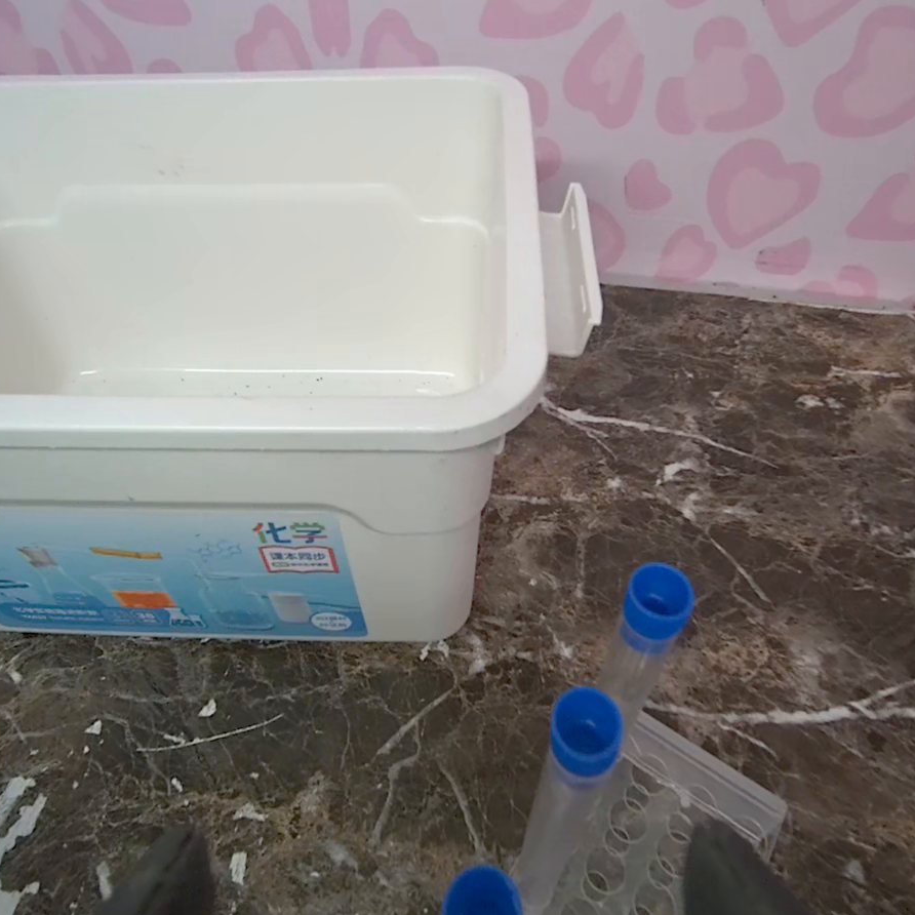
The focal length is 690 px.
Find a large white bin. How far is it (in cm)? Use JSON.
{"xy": [116, 346], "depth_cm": 45.0}
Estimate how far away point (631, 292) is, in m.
0.511
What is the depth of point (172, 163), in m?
0.371
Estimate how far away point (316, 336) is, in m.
0.438
